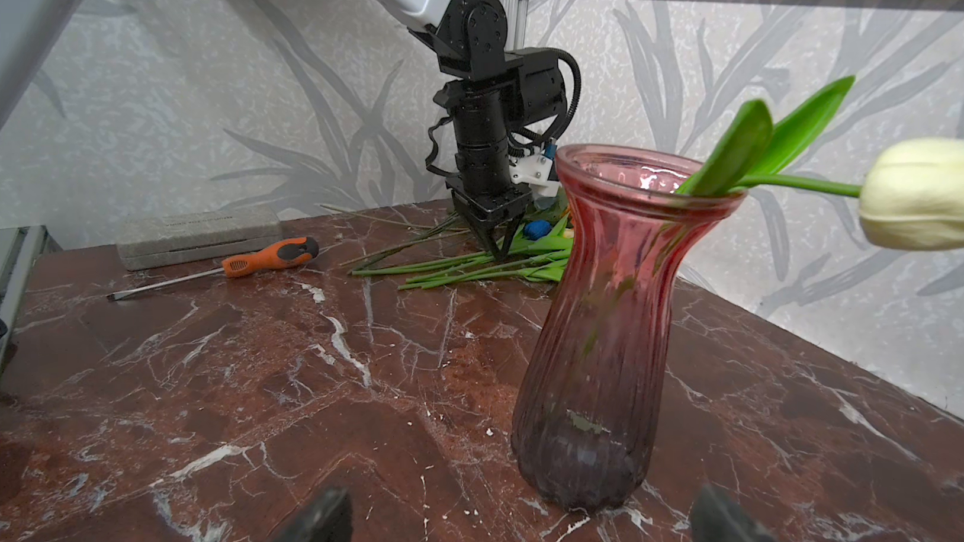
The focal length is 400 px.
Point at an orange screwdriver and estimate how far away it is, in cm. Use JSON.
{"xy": [289, 252], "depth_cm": 48.9}
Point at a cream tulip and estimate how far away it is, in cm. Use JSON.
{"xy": [944, 195], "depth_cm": 12.3}
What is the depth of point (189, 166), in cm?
58.3
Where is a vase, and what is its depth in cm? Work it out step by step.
Position in the image: (585, 417)
Endpoints: (594, 509), (654, 151)
Span in the image = √((654 - 594)² + (509 - 151)²) = 363 px
Real span ≈ 22.1 cm
Depth = focal length × real span / span in the image = 400 × 22.1 / 363 = 24.4 cm
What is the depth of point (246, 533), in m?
0.242
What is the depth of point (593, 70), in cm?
71.3
